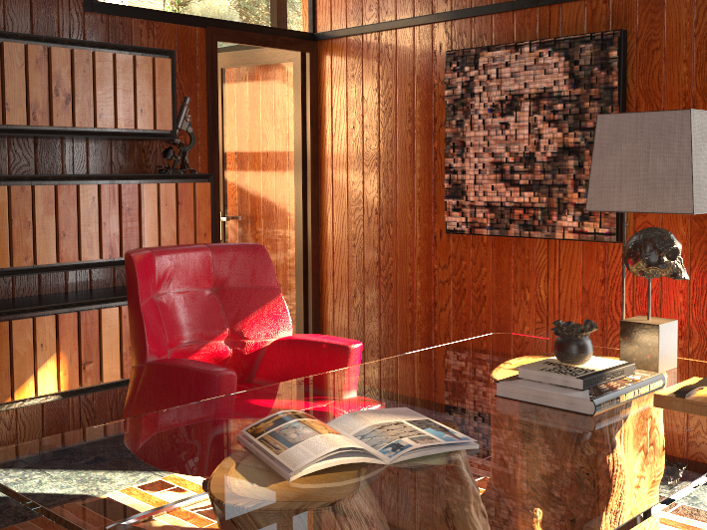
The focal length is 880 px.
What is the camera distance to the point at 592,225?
12.1 ft

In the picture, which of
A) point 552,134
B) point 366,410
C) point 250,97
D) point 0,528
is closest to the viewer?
point 366,410

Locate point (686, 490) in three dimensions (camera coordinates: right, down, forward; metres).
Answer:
(0.60, 0.41, 1.62)

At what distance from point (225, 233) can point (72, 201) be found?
5.88ft

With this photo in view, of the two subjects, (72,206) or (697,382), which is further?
(72,206)

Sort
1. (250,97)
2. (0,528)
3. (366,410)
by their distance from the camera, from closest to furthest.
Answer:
(366,410) < (0,528) < (250,97)

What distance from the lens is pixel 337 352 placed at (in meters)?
2.86

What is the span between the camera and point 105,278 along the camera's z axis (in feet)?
13.2

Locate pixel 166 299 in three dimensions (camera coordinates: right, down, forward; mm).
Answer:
(-634, 115, 3010)

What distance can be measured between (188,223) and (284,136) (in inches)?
47.8

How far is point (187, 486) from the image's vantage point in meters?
1.64

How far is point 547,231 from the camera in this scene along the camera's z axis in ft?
12.6

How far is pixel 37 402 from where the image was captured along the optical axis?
3525 mm

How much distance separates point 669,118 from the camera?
2322mm

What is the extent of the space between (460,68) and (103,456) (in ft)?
9.21

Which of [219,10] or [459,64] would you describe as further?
[219,10]

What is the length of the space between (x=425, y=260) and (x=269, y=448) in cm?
271

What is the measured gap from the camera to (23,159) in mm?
3714

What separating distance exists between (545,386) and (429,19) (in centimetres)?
255

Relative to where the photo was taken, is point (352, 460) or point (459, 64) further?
point (459, 64)

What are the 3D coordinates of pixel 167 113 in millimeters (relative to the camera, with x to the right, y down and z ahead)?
(-809, -660, 3825)

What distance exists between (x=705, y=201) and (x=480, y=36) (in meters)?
1.99

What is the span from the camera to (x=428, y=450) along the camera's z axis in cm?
179
